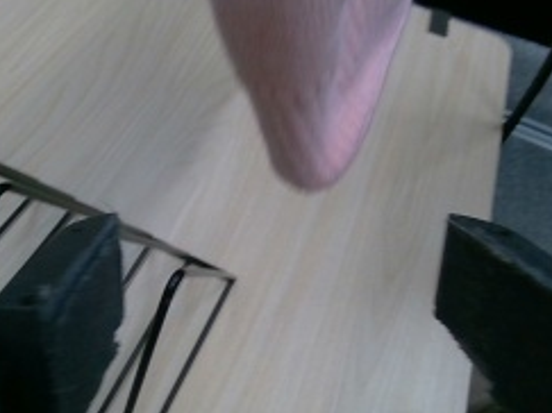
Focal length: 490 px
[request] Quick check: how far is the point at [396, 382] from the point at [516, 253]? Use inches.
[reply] Roughly 10.6 inches.
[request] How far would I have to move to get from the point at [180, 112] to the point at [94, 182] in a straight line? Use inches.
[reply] It comes to 4.0 inches.
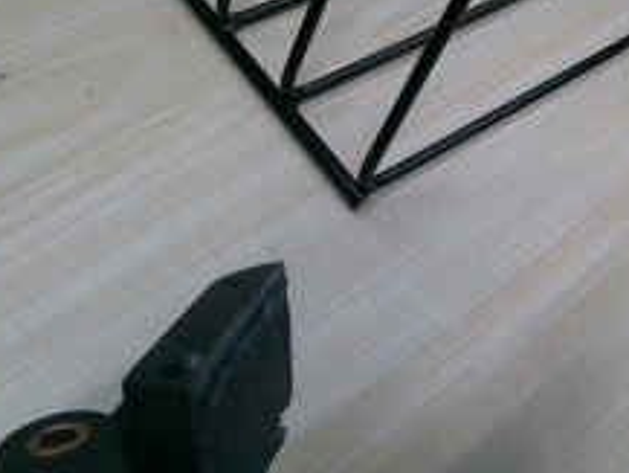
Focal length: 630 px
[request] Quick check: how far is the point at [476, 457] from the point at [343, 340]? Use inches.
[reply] Roughly 1.5 inches.
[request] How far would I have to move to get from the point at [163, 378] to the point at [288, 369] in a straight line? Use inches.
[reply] It comes to 1.2 inches.
